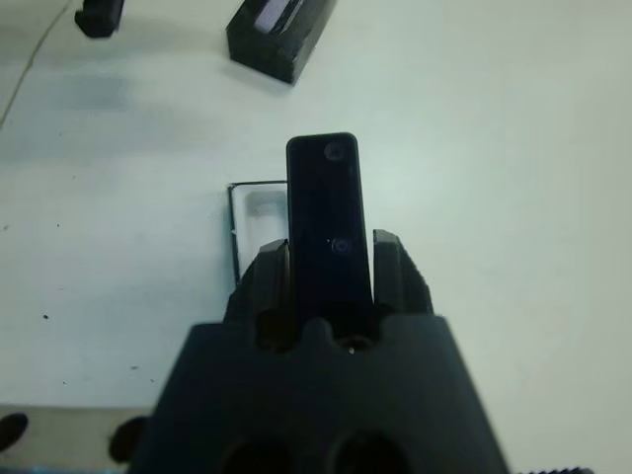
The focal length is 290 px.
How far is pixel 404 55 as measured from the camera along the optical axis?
26.1cm

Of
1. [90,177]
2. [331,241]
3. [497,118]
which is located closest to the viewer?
[331,241]

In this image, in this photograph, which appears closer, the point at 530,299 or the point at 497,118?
the point at 530,299

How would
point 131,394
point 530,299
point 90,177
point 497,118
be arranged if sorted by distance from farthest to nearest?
point 497,118
point 530,299
point 90,177
point 131,394

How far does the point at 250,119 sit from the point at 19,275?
174 mm

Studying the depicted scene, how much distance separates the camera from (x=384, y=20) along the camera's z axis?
0.27 metres

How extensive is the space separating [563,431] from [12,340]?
0.35 meters

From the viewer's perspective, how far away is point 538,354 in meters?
0.21

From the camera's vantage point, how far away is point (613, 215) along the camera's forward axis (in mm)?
256

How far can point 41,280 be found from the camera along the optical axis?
16.8 cm

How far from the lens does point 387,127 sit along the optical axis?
238mm

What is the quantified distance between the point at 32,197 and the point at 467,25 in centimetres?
39.0

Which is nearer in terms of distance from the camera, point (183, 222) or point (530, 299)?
point (183, 222)

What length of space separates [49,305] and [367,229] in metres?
0.20

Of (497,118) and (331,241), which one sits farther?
(497,118)

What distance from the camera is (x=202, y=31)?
9.07 inches

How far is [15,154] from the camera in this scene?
0.598 ft

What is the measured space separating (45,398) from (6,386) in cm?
2.3

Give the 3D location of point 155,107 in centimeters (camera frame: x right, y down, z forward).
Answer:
(-12.1, -10.4, 20.7)

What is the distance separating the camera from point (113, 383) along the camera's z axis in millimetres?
162

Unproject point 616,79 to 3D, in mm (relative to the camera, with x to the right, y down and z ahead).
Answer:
(321, -193, 308)

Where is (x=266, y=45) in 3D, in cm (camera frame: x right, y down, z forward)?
(-4.2, -14.6, 20.5)

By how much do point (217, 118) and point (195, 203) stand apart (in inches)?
2.72
